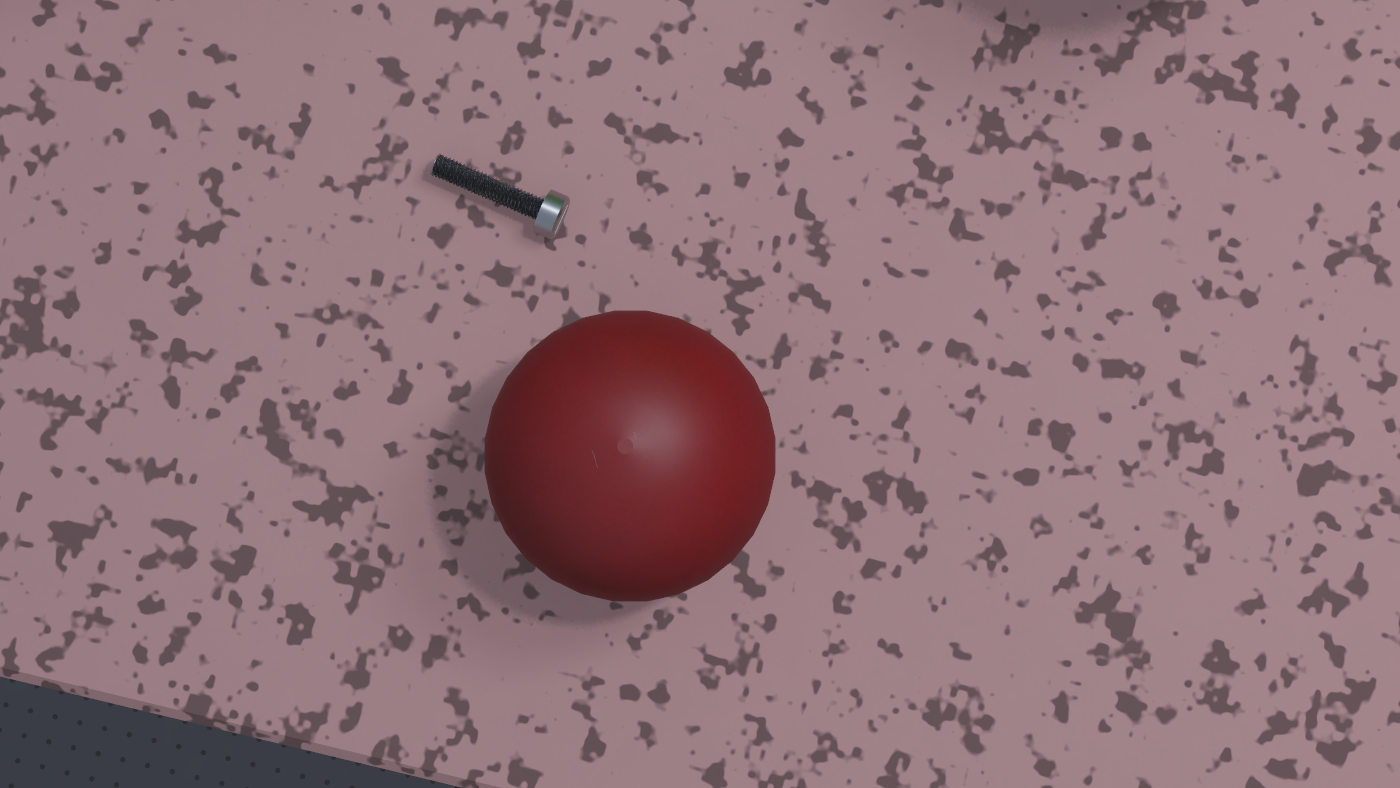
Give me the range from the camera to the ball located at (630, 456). 50.4 cm
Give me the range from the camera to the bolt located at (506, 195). 55.9 cm
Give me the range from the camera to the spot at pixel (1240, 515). 55.8 cm
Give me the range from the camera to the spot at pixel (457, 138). 56.7 cm
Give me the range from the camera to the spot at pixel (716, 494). 51.0 cm
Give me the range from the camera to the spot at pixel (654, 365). 51.0 cm
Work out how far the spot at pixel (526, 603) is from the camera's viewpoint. 55.8 cm
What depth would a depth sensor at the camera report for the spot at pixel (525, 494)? 51.2 cm
